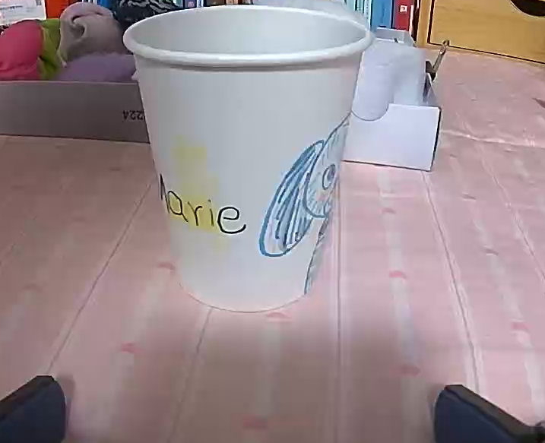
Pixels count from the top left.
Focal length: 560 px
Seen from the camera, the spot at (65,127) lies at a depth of 0.307 m.
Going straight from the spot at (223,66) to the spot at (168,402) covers 0.093 m.
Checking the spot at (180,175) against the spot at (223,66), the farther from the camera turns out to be the spot at (180,175).
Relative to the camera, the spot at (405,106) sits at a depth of 0.275 m.
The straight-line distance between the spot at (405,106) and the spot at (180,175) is 0.150 m.
